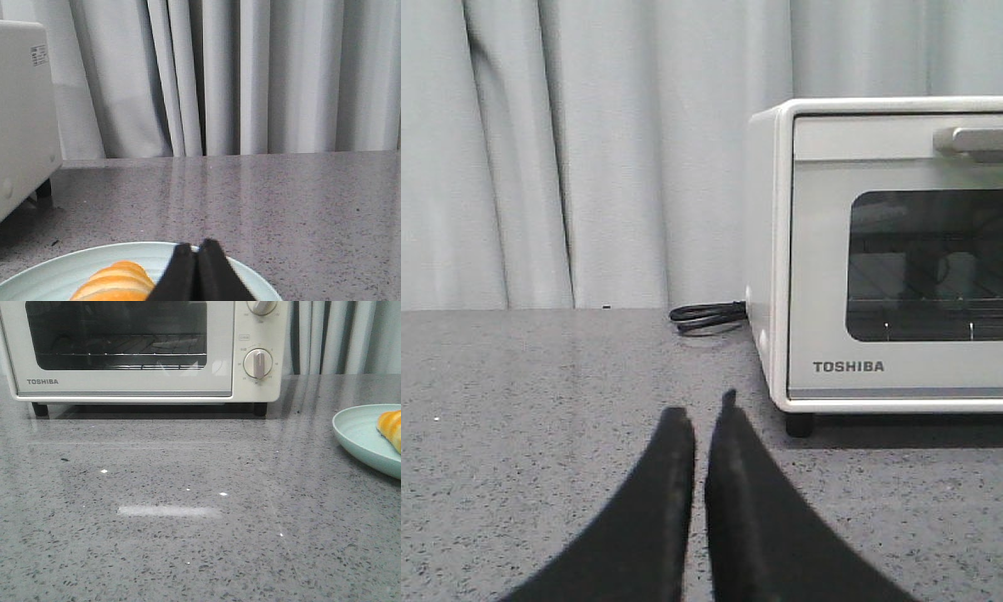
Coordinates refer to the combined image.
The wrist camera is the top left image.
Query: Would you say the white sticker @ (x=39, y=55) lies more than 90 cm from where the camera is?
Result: No.
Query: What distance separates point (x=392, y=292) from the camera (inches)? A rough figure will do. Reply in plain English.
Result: Along the camera's viewing axis, point (x=392, y=292) is 12 in out.
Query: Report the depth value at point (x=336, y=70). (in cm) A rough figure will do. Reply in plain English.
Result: Point (x=336, y=70) lies at roughly 68 cm from the camera.
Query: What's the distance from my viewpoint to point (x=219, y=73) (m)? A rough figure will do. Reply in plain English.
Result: The z-distance from the camera to point (x=219, y=73) is 0.66 m.
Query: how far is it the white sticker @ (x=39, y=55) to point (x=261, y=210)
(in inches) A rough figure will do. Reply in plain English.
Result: As the crow flies, the white sticker @ (x=39, y=55) to point (x=261, y=210) is 12 in.
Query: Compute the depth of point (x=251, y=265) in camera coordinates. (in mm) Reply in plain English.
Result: Relative to the camera, point (x=251, y=265) sits at a depth of 344 mm.
